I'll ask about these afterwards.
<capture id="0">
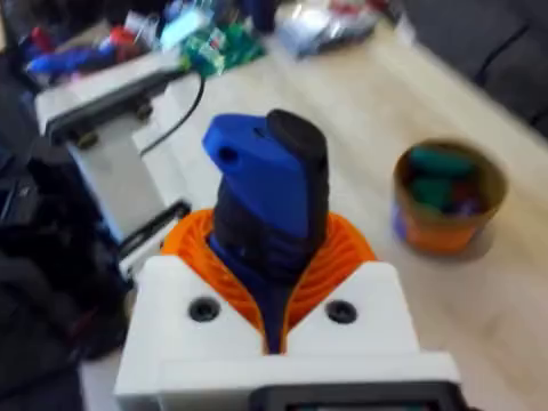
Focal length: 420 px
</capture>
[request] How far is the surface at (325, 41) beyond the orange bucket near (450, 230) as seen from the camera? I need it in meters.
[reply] 0.394 m more distance.
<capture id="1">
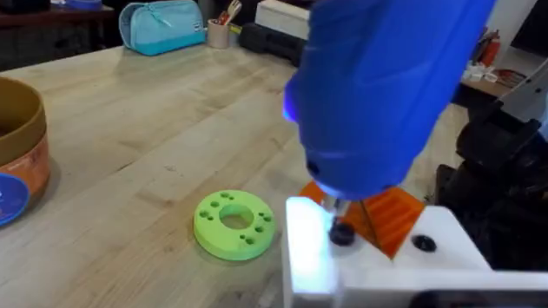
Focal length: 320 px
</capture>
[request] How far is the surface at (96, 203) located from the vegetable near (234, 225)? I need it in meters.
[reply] About 0.149 m.
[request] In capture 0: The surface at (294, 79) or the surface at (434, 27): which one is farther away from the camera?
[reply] The surface at (434, 27) lies farther out.
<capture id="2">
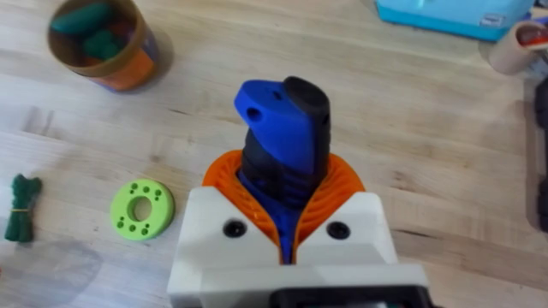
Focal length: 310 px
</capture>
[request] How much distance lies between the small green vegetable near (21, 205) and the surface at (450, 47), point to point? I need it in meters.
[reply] My estimate is 0.739 m.
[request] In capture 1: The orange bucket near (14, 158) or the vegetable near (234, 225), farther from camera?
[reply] That's the vegetable.
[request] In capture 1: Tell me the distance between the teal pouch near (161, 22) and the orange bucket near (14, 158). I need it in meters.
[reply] ~0.516 m
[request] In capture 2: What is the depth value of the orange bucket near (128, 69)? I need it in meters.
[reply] The depth is 0.480 m.
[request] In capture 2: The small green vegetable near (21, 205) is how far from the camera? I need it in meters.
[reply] I'd say 0.480 m.
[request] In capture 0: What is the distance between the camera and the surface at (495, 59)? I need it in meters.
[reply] Estimated at 2.111 m.
